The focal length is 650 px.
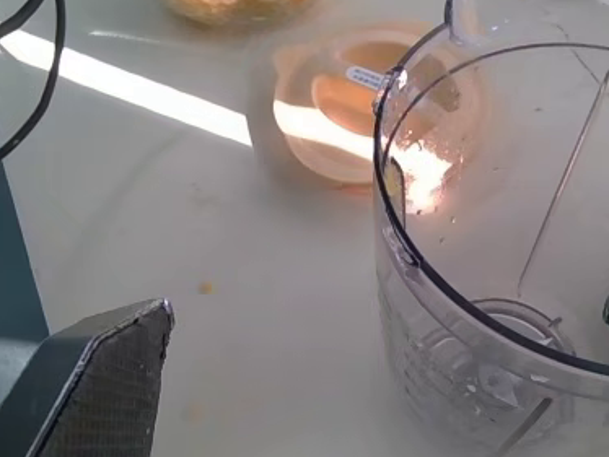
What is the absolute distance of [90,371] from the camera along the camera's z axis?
7.1cm

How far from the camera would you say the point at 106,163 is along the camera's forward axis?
1.301 ft

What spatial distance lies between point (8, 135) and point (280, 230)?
185 mm

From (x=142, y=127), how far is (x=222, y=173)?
6.4 centimetres

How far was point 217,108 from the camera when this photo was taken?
0.416 metres

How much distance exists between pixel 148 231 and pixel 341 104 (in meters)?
0.135

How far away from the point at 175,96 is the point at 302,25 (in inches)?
3.97

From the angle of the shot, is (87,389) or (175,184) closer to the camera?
(87,389)

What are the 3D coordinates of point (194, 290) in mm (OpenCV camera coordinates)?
(-59, 34, 348)

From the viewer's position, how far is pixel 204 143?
401mm

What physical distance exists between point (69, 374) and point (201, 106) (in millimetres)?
363

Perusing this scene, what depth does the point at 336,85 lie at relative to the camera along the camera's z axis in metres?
0.397

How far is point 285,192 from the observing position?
0.379m

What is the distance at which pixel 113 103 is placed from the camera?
422 mm

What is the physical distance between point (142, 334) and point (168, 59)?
380 millimetres

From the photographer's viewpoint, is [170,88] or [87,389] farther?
[170,88]

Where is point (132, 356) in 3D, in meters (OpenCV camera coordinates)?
(-0.022, 0.017, 0.084)

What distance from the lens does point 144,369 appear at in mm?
89

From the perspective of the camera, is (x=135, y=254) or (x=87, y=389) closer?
(x=87, y=389)

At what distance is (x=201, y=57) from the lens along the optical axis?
0.440m

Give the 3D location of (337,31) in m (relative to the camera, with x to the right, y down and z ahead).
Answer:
(0.023, -0.133, 0.443)
